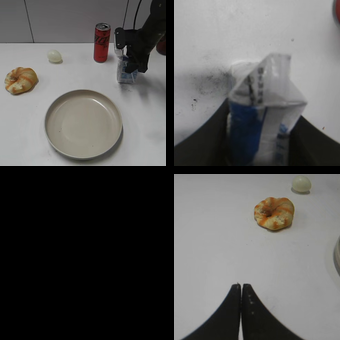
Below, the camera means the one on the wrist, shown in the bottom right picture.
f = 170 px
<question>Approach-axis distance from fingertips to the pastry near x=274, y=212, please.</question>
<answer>32 centimetres</answer>
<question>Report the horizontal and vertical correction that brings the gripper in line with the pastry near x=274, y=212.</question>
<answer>right 9 centimetres, up 1 centimetre</answer>
